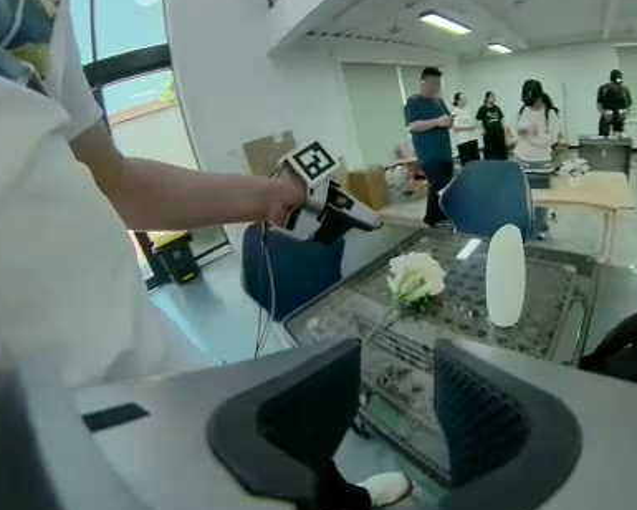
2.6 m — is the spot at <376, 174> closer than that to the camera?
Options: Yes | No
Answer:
No
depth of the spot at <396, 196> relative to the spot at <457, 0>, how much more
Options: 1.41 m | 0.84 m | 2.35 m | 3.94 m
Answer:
2.35 m
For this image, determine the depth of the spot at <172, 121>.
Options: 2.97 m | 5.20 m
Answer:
2.97 m
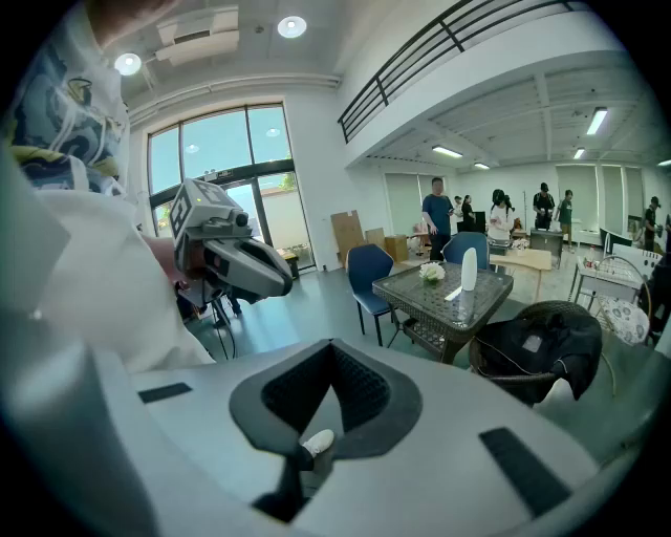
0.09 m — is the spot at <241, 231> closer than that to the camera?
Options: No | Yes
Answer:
No
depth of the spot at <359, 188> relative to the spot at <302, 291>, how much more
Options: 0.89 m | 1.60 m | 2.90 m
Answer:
0.89 m
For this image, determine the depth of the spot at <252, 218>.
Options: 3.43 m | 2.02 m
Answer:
3.43 m
